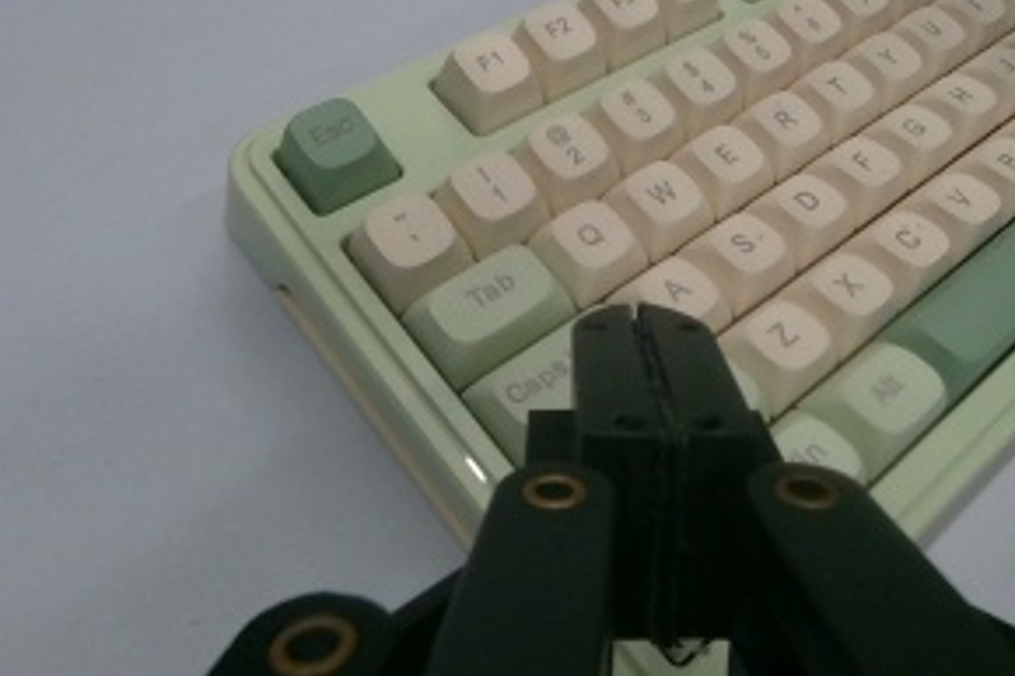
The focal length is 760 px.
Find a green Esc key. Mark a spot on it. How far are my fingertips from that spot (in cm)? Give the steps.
Where the fingertips would meet: at (618, 376), depth ~ 11.4 cm
Green Esc key: at (334, 159), depth ~ 14.4 cm
Forward = object depth - fingertip depth = 14.4 - 11.4 = 3.0 cm
Right of the fingertips ~ -5.1 cm
Down from the fingertips ~ -3.9 cm
Total distance = sqrt(forward**2 + right**2 + down**2) = sqrt(3.0**2 + (-5.1)**2 + (-3.9)**2) = 7.1 cm
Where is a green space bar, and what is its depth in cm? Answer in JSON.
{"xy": [964, 327], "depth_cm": 14.1}
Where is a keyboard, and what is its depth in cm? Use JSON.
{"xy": [782, 141], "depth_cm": 16.4}
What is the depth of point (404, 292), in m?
0.138
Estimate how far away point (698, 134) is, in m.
0.166
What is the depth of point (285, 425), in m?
0.154
